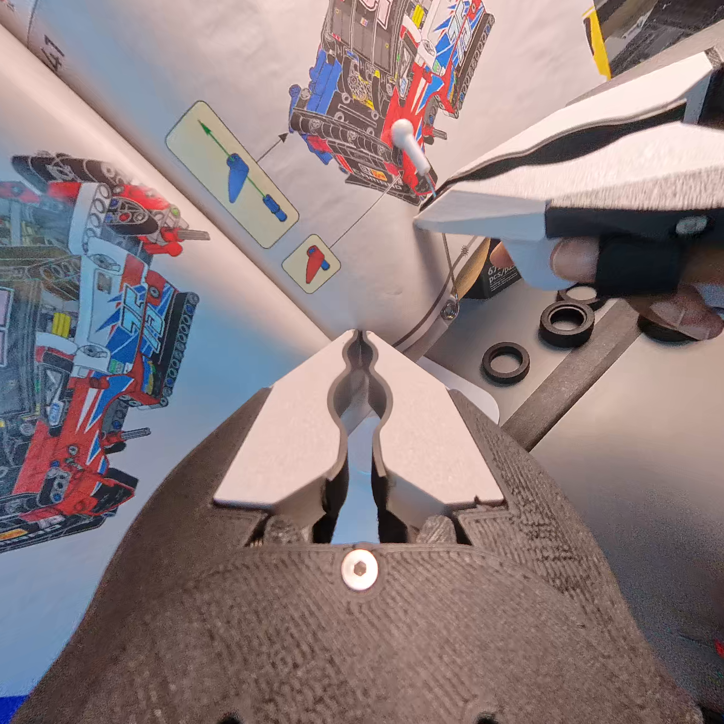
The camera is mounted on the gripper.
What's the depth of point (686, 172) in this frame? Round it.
0.08m
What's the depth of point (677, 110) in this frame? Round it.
0.10m
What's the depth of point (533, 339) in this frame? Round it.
0.31m
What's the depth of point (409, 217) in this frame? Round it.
0.16m
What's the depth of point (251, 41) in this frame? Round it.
0.12m
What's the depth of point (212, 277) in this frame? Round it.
0.12m
